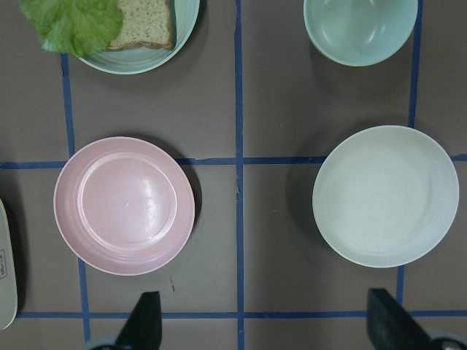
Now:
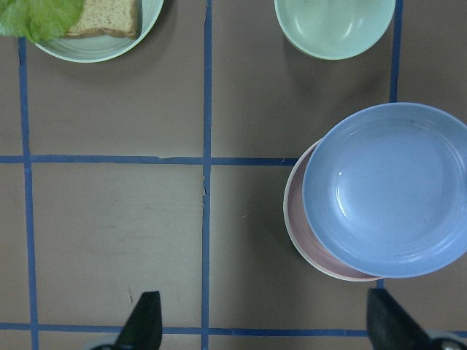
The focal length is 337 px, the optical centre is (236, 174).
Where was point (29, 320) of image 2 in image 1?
[81, 309]
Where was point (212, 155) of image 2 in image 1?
[244, 156]
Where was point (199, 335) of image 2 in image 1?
[235, 319]
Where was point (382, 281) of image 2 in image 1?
[403, 267]
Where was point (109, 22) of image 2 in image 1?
[148, 36]
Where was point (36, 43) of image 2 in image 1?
[80, 57]
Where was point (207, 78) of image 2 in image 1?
[238, 84]
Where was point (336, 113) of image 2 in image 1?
[359, 113]
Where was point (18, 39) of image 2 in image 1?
[62, 53]
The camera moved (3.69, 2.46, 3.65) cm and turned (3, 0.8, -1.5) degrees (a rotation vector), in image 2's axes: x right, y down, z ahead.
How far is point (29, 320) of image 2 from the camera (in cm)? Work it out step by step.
Same point in image 1: (81, 309)
Lens distortion: small
Without the rotation = (81, 309) rotated by (-3, -0.8, 1.5) degrees = (68, 327)
Shift in x = 68 − 29 = 39 px
Pixels from centre = 68 − 236 = -168 px
Depth = (focal length × move right − pixels from centre × move ahead) / shift = (337 × 3.69 − (-168) × 3.65) / 39 = (1243.53 − (-613.2)) / 39 = 1856.73 / 39 = 47.6 cm
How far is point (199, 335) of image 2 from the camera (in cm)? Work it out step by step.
Same point in image 1: (235, 319)
Lens distortion: small
Without the rotation = (235, 319) rotated by (-3, -0.8, 1.5) degrees = (226, 340)
Shift in x = 226 − 199 = 27 px
Pixels from centre = 226 − 236 = -10 px
Depth = (focal length × move right − pixels from centre × move ahead) / shift = (337 × 3.69 − (-10) × 3.65) / 27 = (1243.53 − (-36.5)) / 27 = 1280.03 / 27 = 47.4 cm
